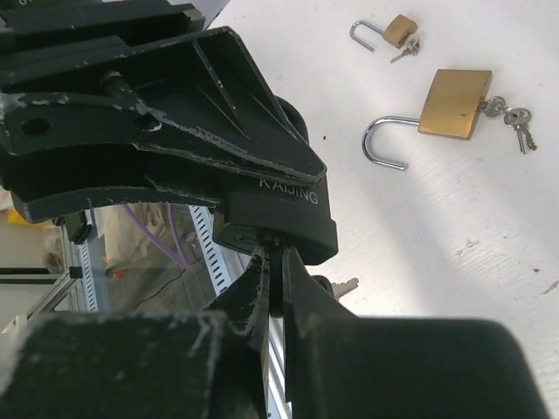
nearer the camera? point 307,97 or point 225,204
Point 225,204.

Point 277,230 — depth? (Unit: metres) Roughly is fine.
0.14 meters.

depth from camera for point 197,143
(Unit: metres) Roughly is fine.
0.13 meters.

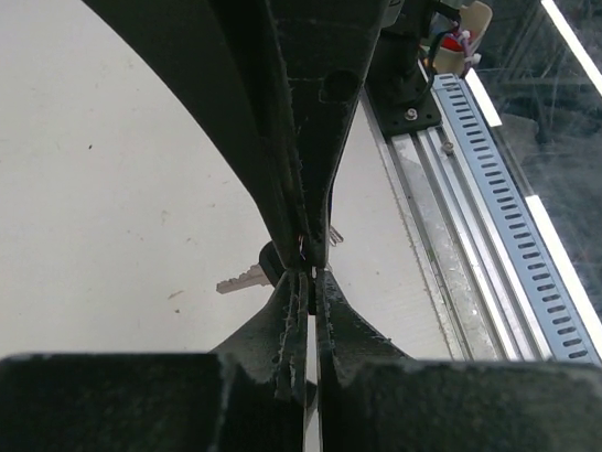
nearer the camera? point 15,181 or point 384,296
Point 384,296.

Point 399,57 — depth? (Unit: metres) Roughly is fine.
0.47 meters.

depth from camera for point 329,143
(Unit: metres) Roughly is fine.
0.10 meters.

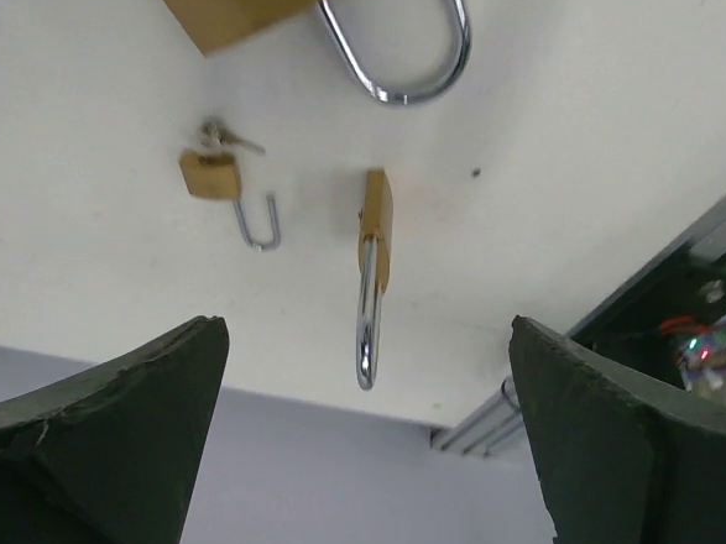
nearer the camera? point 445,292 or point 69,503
Point 69,503.

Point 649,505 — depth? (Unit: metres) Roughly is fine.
0.07 meters.

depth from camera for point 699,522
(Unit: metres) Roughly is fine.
0.06 meters.

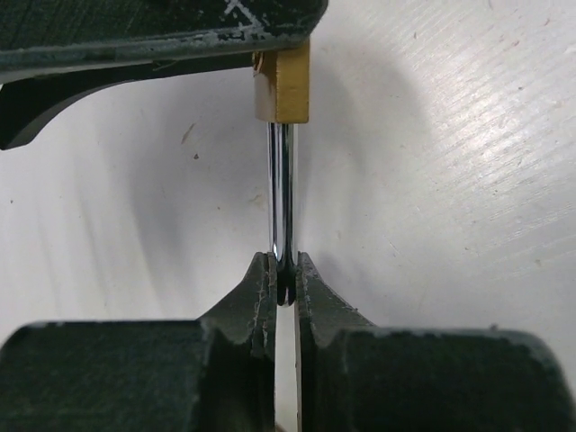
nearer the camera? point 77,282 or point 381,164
Point 381,164.

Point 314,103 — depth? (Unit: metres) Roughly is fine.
0.16 meters.

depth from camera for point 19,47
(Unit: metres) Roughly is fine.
0.08 meters.

